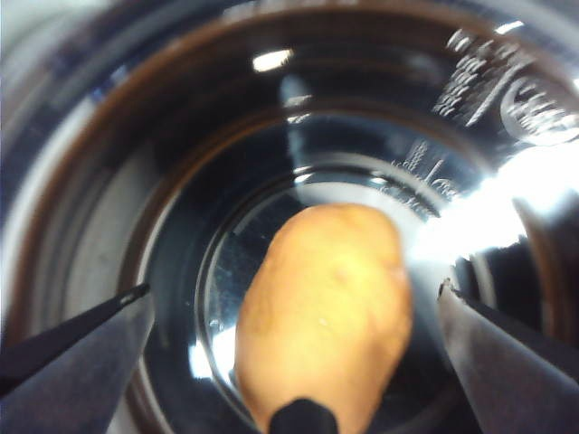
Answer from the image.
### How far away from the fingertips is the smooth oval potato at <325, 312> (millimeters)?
11 millimeters

